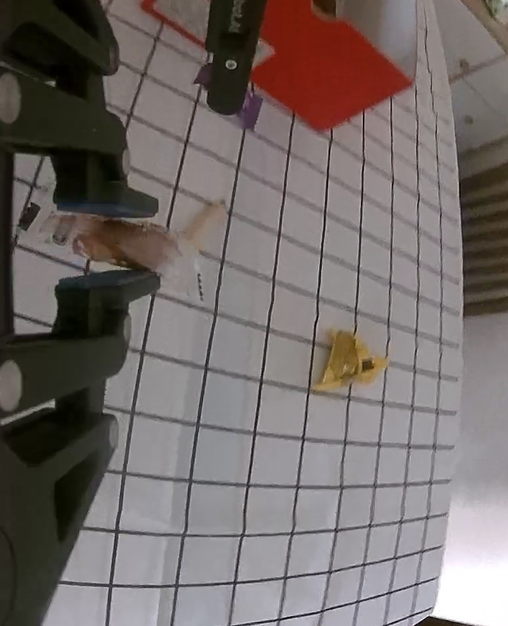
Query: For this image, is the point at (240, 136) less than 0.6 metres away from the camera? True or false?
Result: true
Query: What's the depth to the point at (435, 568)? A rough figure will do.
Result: roughly 0.44 metres
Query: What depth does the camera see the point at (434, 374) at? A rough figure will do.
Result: roughly 0.47 metres
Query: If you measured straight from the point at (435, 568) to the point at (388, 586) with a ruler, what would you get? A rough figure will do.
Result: roughly 0.08 metres
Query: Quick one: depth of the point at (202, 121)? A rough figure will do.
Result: roughly 0.34 metres
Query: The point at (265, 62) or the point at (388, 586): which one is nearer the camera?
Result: the point at (265, 62)
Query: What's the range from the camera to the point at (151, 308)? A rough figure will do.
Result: roughly 0.30 metres
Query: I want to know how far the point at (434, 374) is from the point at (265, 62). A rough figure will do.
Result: roughly 0.34 metres
